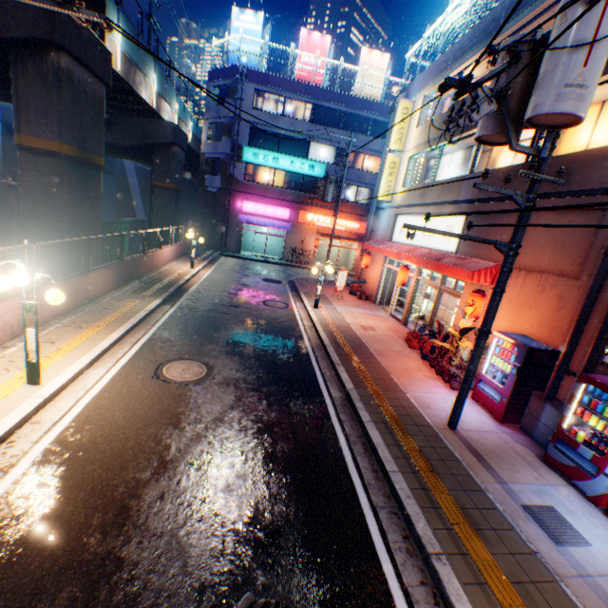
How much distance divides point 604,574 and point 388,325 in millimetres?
10665

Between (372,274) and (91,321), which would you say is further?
(372,274)

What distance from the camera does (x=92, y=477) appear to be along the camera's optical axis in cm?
448

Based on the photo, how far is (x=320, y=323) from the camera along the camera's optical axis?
1293cm

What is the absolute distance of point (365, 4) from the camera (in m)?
66.6

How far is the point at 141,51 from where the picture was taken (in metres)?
16.7

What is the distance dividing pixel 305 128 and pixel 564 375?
27.9 metres

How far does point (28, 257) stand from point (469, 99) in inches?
390

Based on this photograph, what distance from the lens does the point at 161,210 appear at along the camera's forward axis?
24.0 meters

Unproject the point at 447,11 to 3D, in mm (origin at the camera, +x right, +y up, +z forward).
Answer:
(6920, 14046, 14617)

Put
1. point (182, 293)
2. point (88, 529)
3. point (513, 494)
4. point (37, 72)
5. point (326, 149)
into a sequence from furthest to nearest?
point (326, 149) → point (182, 293) → point (37, 72) → point (513, 494) → point (88, 529)

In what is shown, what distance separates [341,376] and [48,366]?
688cm

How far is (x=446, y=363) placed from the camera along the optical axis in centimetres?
1023

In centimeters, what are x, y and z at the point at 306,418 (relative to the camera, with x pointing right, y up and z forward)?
(5, -254, 675)

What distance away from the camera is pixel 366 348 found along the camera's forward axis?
11039mm

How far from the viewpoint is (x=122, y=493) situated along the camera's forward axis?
4.32m

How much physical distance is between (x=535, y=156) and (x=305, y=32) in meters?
30.9

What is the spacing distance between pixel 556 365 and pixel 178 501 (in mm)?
8058

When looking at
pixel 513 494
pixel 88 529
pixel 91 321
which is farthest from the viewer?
pixel 91 321

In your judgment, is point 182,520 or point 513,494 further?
point 513,494

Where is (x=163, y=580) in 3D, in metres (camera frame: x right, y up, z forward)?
(-1.58, -3.11, 3.42)

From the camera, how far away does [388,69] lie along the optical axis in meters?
29.8

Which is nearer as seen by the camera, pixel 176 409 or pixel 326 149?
pixel 176 409
